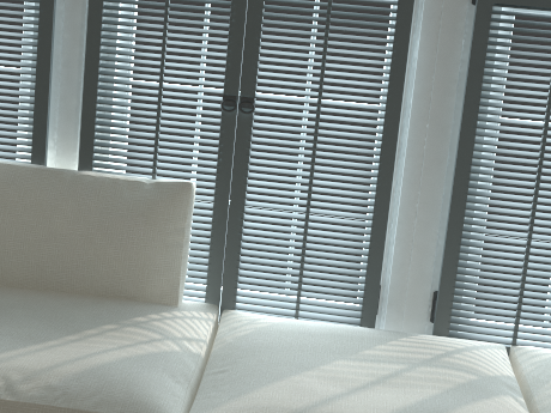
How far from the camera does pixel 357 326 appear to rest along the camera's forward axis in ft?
9.84

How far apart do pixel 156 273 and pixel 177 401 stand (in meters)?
0.54

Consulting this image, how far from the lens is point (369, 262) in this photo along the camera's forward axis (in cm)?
294

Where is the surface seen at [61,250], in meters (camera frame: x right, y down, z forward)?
(-0.57, 0.12, 2.83)

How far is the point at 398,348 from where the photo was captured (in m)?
2.73

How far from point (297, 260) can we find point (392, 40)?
65 cm

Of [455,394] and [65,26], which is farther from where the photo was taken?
[65,26]

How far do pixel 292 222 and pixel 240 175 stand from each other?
194mm

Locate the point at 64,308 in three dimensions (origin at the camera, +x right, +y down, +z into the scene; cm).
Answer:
(-55, 27, 275)

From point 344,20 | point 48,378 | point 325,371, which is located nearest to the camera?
point 48,378

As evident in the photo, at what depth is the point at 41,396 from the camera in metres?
2.31

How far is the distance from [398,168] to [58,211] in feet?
3.07

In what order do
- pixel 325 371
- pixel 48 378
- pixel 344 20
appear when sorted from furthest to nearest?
pixel 344 20 > pixel 325 371 > pixel 48 378

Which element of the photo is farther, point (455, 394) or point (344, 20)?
point (344, 20)

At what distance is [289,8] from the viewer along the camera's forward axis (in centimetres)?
279

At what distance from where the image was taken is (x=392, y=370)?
2.60 meters

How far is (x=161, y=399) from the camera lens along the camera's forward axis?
7.70 feet

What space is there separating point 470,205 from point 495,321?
33 centimetres

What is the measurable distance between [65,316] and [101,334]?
0.48 ft

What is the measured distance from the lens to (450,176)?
2.93m

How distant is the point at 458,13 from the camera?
282cm

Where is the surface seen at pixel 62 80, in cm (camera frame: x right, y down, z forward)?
(-60, -35, 293)

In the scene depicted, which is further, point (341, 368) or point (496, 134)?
point (496, 134)
